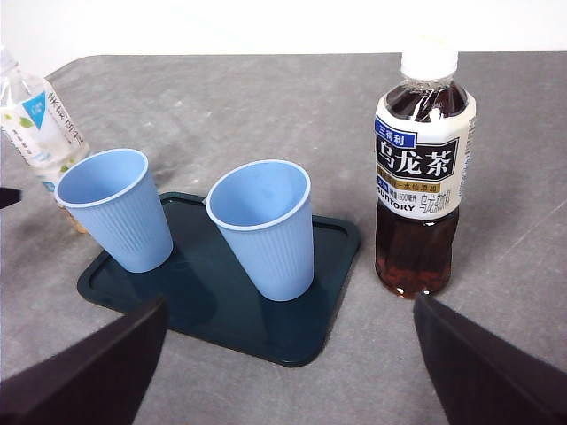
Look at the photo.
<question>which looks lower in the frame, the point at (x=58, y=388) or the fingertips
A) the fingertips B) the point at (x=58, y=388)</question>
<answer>B</answer>
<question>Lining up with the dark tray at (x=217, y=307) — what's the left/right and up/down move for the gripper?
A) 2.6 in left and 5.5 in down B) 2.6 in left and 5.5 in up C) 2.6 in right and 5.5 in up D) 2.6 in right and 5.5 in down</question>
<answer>A</answer>
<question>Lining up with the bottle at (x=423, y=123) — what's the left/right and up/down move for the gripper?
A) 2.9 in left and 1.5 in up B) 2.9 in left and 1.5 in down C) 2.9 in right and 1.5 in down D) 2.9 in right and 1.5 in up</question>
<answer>D</answer>
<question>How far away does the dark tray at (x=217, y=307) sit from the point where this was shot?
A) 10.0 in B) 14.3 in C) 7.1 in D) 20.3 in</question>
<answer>B</answer>
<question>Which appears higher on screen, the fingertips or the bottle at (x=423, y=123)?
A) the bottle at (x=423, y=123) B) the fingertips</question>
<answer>A</answer>
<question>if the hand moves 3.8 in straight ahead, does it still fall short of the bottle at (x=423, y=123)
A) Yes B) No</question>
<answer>A</answer>
